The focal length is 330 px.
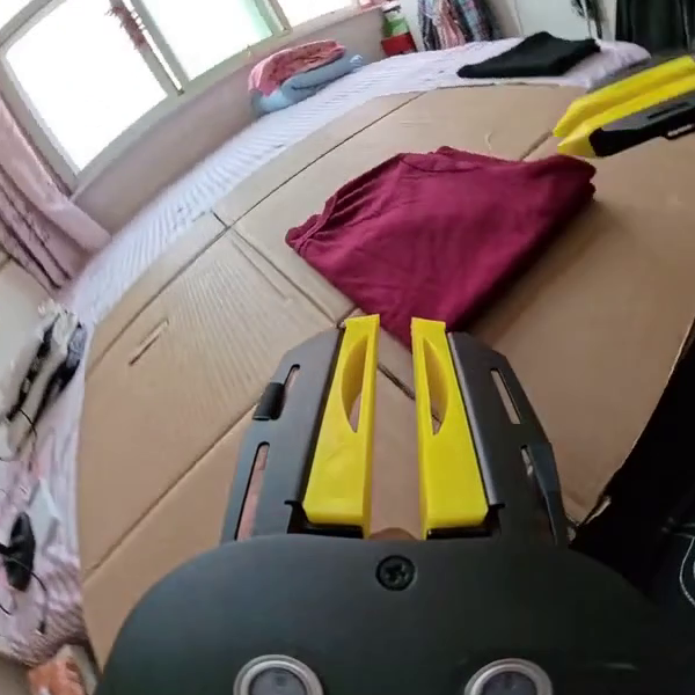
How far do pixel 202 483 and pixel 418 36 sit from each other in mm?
3772

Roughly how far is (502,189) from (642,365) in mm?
287

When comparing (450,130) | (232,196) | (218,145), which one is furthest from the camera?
(218,145)

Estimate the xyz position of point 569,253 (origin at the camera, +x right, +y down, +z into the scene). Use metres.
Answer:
(0.267, -0.112, 0.327)

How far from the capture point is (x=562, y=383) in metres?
0.26

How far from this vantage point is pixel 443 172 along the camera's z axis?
47.0cm

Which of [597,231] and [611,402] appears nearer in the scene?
[611,402]

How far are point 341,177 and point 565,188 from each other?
54.9 centimetres

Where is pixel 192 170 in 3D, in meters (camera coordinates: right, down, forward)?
(-1.271, -1.364, 2.230)

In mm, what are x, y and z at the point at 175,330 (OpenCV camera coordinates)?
(-382, -32, 675)

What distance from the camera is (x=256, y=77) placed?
2006mm

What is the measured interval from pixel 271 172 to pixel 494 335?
104.6cm

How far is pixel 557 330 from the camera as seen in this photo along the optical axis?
290mm

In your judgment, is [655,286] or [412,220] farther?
[412,220]

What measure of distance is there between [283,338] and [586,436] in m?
0.40

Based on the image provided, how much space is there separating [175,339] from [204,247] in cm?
37.4

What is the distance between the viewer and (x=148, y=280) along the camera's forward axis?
983 millimetres

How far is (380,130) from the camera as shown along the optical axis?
0.84 metres

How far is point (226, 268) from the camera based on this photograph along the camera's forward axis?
725 mm

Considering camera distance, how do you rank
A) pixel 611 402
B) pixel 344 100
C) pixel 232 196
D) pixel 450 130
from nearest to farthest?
1. pixel 611 402
2. pixel 450 130
3. pixel 232 196
4. pixel 344 100

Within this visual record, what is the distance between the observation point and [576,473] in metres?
0.22

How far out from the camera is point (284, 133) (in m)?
1.52

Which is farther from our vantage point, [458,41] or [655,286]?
[458,41]
